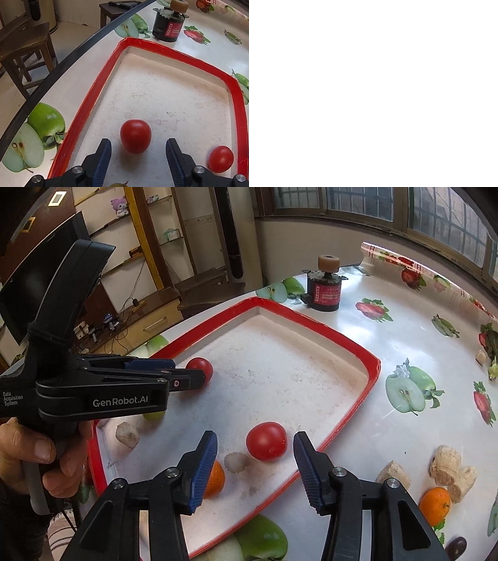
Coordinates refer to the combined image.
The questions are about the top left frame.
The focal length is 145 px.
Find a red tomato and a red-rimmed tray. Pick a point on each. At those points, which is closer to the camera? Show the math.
Red tomato: pixel (136, 135), depth ≈ 13.2 cm
Red-rimmed tray: pixel (238, 100), depth ≈ 19.3 cm
Compare the depths: 13.2 < 19.3
Closer to the camera: red tomato
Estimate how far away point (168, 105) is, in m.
0.186
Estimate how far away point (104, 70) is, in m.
0.165
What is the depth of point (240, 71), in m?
0.277
